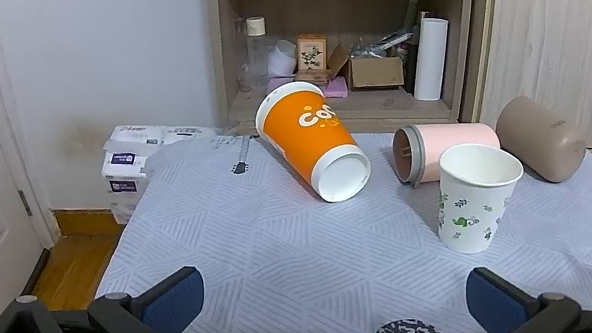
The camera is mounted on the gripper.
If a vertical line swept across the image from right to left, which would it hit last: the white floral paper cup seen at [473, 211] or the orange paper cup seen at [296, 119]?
The orange paper cup.
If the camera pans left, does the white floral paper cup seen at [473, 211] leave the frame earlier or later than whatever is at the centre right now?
Earlier.
